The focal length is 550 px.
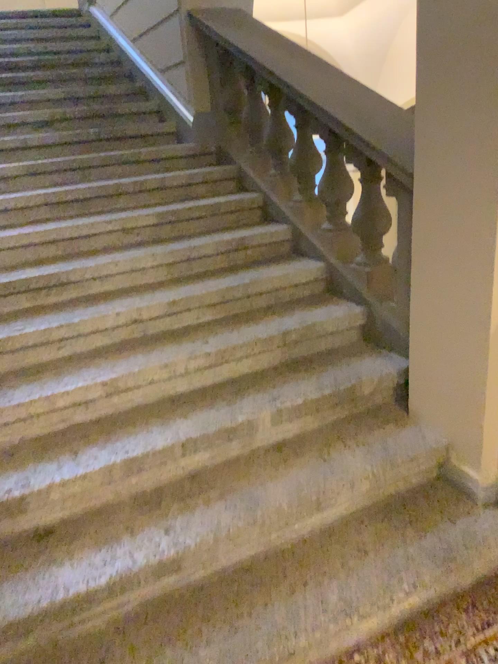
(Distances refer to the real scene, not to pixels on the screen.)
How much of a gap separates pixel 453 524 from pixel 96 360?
4.90 feet

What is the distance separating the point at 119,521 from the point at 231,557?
0.39 m

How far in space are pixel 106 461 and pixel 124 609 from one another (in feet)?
1.51

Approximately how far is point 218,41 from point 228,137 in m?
0.56

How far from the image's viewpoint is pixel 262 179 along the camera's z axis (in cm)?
330

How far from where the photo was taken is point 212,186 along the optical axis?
341cm

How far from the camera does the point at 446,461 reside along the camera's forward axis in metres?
2.01

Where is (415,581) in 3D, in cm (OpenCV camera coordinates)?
(50, 77, 166)

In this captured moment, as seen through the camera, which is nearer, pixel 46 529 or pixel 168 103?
pixel 46 529

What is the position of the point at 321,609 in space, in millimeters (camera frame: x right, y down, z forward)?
(211, 815, 1581)

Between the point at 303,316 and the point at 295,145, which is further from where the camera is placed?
the point at 295,145

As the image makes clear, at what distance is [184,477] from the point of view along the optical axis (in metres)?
1.97

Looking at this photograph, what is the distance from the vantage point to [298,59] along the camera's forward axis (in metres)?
2.91

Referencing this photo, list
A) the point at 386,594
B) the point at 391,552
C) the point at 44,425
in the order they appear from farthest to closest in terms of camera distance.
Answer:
the point at 44,425 → the point at 391,552 → the point at 386,594

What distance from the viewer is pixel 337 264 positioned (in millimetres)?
2746

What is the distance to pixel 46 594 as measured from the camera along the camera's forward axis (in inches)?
60.7

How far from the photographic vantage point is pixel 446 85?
1662 millimetres

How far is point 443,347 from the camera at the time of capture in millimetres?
1936

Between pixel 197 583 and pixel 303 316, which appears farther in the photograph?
pixel 303 316

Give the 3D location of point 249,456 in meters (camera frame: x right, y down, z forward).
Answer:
(0.00, 0.49, 2.07)

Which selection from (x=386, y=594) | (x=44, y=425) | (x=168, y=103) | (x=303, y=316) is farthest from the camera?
(x=168, y=103)

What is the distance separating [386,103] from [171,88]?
1866 millimetres

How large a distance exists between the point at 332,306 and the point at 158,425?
1050 millimetres
